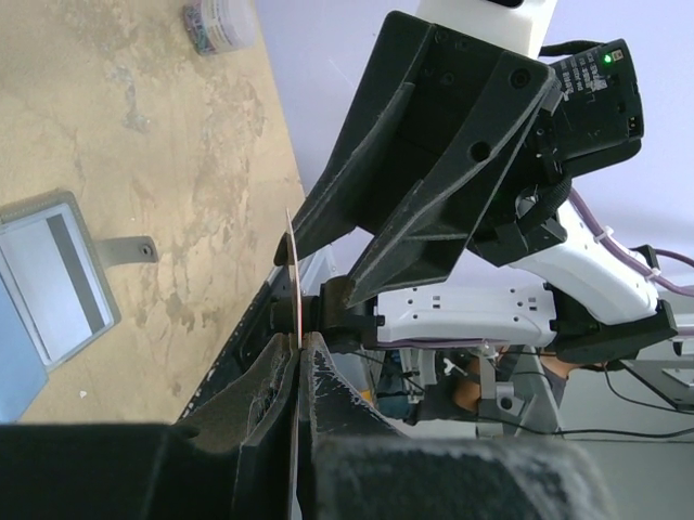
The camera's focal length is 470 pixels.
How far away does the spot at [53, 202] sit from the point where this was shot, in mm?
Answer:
300
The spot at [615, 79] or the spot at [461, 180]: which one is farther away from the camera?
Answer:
spot at [615, 79]
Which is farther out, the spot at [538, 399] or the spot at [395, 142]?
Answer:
spot at [538, 399]
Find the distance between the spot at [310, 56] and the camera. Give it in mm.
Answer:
703
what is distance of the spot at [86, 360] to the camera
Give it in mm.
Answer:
322
